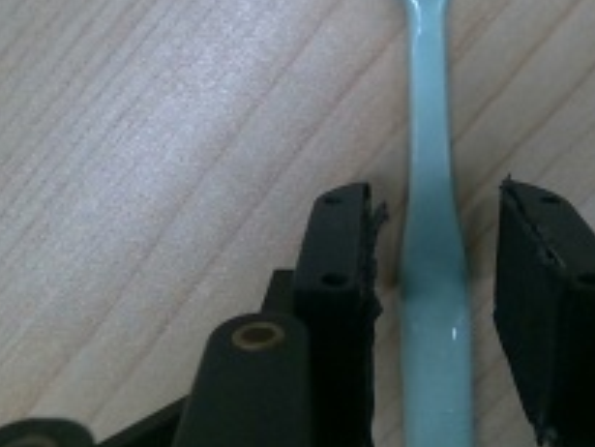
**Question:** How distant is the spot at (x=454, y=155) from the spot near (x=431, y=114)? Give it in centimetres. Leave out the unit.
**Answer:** 0.9

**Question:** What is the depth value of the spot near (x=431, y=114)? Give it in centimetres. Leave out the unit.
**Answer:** 10.4

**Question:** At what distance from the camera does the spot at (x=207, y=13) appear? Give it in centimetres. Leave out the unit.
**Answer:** 10.8

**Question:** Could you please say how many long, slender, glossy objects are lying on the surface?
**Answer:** Just one

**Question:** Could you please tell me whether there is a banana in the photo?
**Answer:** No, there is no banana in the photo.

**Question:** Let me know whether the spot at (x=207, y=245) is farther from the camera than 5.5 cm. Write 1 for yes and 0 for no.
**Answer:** 1

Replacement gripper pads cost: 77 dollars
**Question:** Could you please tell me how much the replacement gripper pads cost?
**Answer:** The replacement gripper pads cost 77 dollars.

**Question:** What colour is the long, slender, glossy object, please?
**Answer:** The long, slender object is light blue-green.

